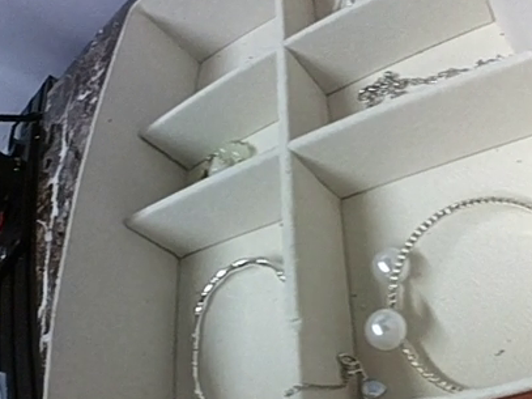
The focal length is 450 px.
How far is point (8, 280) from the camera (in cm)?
32.9
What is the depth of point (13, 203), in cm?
35.7
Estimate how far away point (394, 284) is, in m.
0.14
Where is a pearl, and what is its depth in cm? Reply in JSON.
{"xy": [384, 325], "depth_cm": 12.8}
